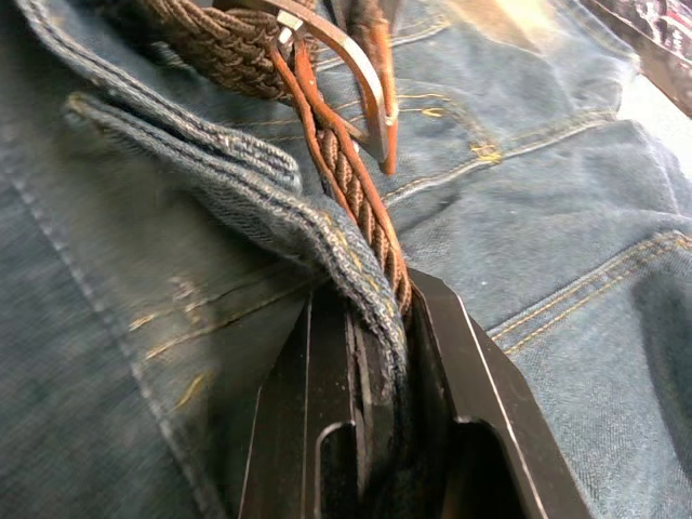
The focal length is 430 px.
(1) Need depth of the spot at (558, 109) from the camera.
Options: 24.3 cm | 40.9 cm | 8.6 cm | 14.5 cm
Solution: 24.3 cm
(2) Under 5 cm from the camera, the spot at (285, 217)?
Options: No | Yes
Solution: No
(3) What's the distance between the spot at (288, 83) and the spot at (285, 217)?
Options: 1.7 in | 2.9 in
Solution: 1.7 in
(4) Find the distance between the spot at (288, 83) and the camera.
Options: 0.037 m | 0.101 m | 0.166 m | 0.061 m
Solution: 0.101 m
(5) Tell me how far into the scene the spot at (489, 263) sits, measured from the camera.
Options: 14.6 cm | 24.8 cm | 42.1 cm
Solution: 14.6 cm
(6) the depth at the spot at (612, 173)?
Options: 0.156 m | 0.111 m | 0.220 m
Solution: 0.220 m
